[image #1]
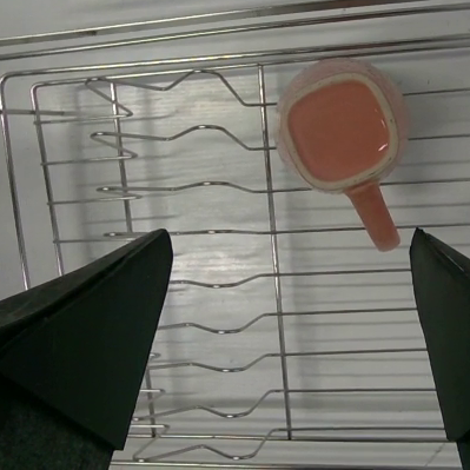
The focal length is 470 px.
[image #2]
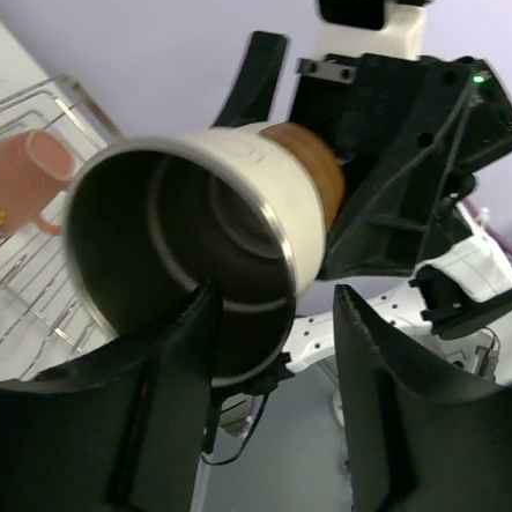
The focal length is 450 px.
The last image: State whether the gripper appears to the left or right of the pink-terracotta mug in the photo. Right.
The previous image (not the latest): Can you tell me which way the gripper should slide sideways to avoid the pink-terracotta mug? Left.
